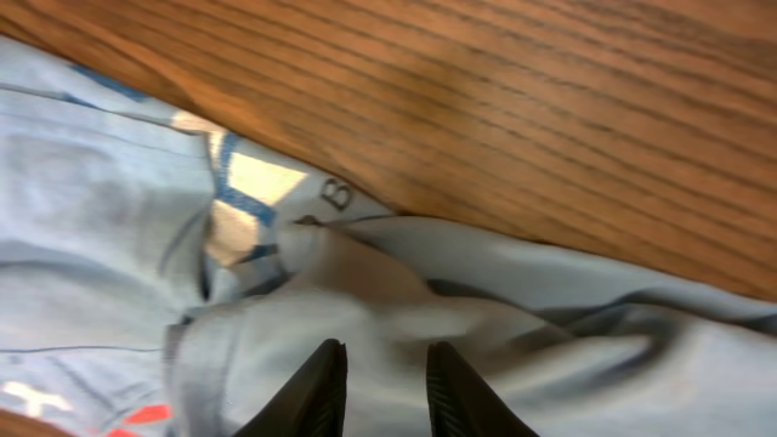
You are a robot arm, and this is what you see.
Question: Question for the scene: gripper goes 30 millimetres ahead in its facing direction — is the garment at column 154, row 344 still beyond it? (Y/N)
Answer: Y.

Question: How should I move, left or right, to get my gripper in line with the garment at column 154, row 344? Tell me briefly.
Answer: Left, as far as I can tell.

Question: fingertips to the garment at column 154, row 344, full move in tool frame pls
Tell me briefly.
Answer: Shift 93 millimetres left, 41 millimetres down and 50 millimetres forward.

